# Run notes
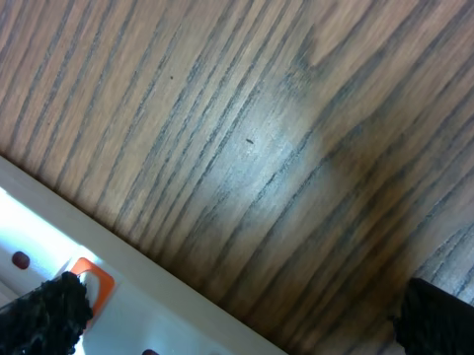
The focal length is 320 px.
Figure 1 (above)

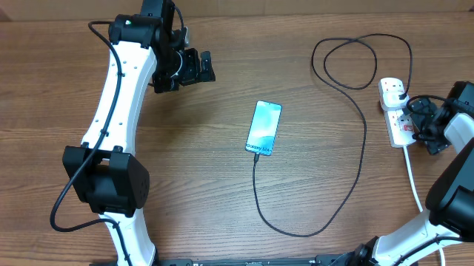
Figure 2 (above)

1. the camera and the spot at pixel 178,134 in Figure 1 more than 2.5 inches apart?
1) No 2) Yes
2
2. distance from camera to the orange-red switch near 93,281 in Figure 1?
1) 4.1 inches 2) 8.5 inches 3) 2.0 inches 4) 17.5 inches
1
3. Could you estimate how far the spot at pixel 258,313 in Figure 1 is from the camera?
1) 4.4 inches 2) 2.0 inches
1
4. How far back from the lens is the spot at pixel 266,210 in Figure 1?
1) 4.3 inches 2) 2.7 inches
1
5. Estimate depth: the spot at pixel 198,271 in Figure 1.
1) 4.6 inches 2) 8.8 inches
1
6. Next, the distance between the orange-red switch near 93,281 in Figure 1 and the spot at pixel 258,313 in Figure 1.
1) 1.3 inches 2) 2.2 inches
2
